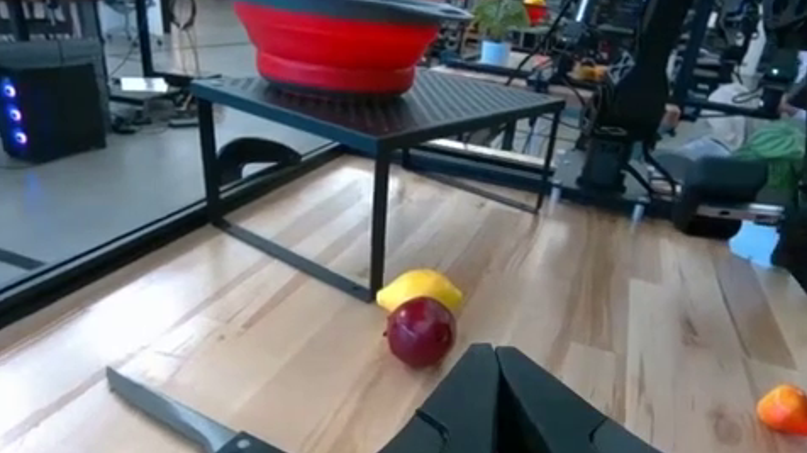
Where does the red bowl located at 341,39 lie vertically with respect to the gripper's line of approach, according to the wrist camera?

Target offset 0.089 meters up.

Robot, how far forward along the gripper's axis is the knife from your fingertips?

Around 0.144 meters to go.

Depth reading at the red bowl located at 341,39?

The camera is 0.423 meters from the red bowl located at 341,39.

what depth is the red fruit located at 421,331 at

It's roughly 0.366 meters from the lens.

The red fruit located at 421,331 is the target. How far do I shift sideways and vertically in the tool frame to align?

The sideways and vertical offset from the gripper's axis to the red fruit located at 421,331 is 0.024 meters to the left and 0.099 meters down.

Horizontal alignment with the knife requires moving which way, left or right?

Confirmed: left.

